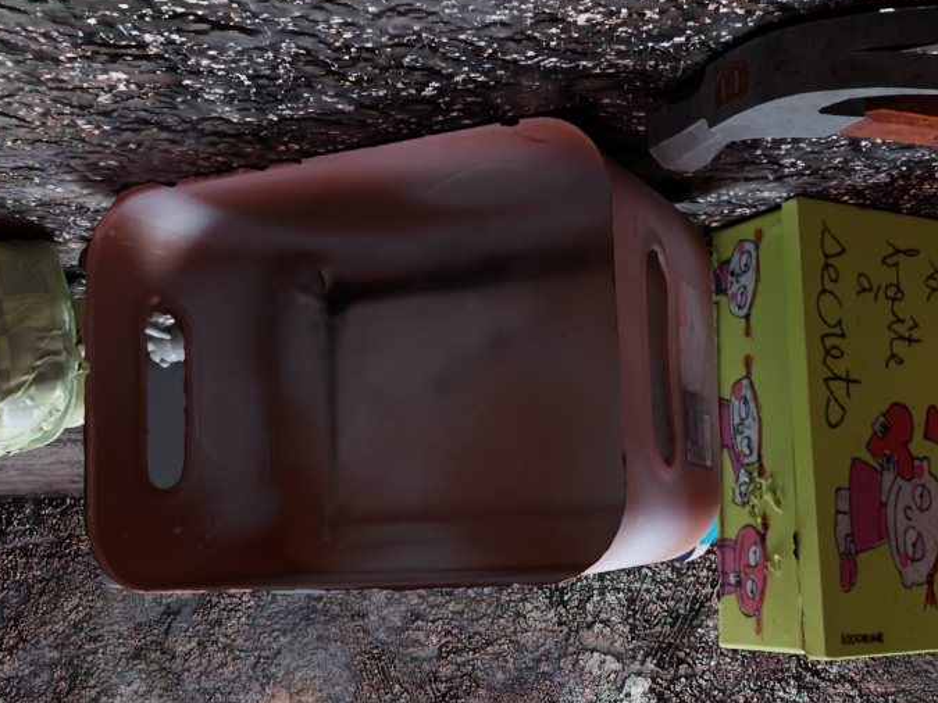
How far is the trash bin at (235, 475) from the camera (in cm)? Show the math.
Opposite edges: (84, 460), (340, 460)
True size ≈ 21.6 cm
Apparent size = 340 - 84 = 256 px
Focal length ≈ 1280 px
Depth = focal length × true size / apparent size = 1280 × 21.6 / 256 = 108.0 cm
